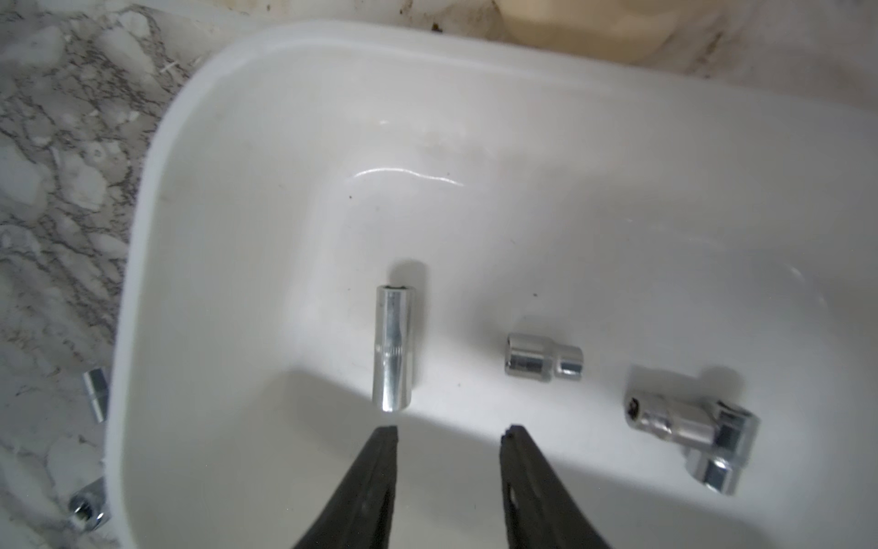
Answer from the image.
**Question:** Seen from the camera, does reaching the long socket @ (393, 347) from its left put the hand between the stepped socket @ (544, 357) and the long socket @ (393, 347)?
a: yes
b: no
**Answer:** b: no

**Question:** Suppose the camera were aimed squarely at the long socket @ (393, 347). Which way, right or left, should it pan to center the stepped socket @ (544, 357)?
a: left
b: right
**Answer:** b: right

